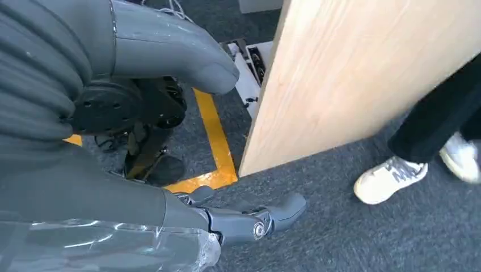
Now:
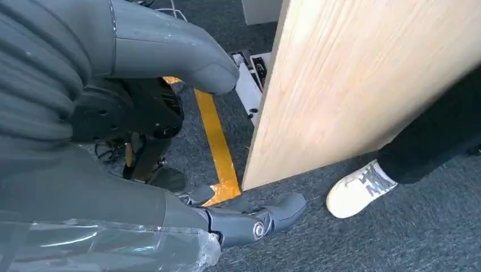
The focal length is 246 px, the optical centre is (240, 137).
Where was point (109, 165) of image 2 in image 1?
[109, 154]
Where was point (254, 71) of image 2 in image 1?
[250, 60]
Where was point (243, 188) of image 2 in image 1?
[240, 175]
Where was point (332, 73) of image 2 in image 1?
[327, 66]
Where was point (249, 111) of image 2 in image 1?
[245, 100]
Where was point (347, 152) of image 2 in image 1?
[339, 140]
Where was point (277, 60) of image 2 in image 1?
[276, 54]
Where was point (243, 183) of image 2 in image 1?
[240, 170]
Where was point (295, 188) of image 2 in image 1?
[289, 174]
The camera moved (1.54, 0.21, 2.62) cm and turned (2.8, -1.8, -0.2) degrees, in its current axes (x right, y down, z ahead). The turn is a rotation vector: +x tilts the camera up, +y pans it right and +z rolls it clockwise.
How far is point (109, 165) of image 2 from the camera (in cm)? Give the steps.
In image 1: (109, 154)
Lens distortion: small
With the camera's turn undone = (109, 154) rotated by (-2.8, 1.8, 0.2) degrees = (118, 165)
Disparity in x = 118 - 109 = 9 px, too small to triangulate
Depth by eye ≈ 77.5 cm
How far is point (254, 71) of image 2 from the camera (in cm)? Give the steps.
In image 1: (250, 60)
Lens distortion: small
With the camera's turn undone = (250, 60) rotated by (-2.8, 1.8, 0.2) degrees = (258, 73)
Disparity in x = 258 - 254 = 4 px, too small to triangulate
Depth by eye ≈ 88.8 cm
